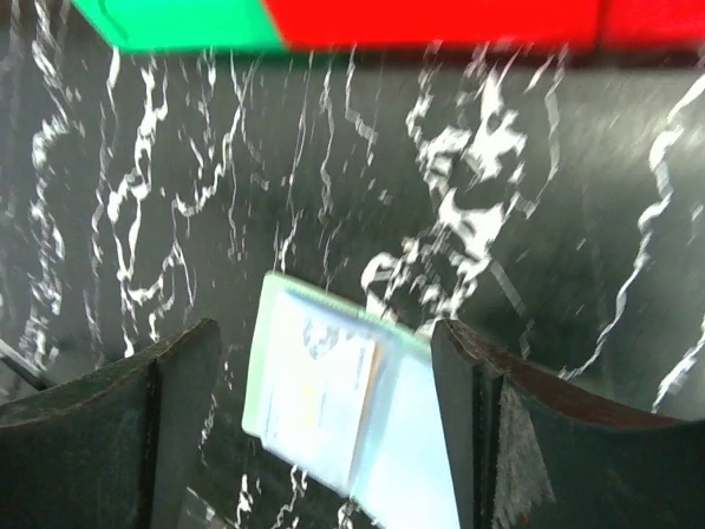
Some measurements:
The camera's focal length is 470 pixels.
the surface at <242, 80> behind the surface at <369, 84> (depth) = 4 centimetres.
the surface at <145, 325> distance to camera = 33 centimetres.
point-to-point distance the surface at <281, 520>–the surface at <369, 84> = 26 centimetres.
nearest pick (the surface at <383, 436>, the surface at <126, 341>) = The surface at <383, 436>.
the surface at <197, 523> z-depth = 34 centimetres.
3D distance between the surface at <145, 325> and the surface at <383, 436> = 20 centimetres.
